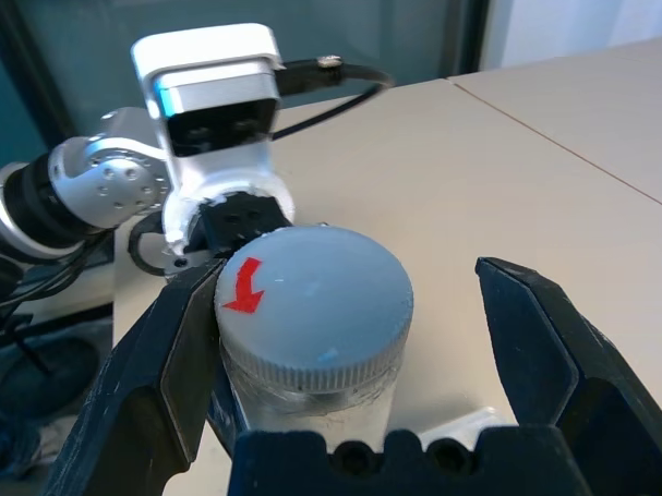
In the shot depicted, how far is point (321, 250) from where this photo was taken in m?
0.126

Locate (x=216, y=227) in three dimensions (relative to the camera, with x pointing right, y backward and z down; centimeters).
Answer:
(-5.4, -20.2, -1.0)

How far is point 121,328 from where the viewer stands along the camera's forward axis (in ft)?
1.259

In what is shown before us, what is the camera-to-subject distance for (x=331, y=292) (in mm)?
111

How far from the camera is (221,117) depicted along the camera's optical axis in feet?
0.607

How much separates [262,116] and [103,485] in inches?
6.41

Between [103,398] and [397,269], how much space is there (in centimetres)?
7.6

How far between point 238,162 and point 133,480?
0.174 metres

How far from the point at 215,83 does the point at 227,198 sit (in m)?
0.062

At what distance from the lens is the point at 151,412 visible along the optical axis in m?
0.079

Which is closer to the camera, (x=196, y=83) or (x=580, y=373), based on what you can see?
(x=580, y=373)

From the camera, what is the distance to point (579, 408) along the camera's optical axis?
0.268 ft

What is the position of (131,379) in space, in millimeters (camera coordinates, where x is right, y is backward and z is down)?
(-37, -78, 24)

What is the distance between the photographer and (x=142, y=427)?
0.078 metres

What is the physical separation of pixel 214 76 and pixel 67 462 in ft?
0.498

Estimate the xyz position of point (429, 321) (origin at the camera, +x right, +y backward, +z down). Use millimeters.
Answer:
(85, -378, 64)

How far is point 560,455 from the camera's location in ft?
0.203

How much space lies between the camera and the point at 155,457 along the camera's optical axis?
0.080m

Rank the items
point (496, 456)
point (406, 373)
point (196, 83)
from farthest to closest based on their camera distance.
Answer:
point (406, 373) > point (196, 83) > point (496, 456)

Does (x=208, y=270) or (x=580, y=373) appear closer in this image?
(x=580, y=373)

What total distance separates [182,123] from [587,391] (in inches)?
6.60

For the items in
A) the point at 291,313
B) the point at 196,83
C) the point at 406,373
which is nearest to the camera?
the point at 291,313
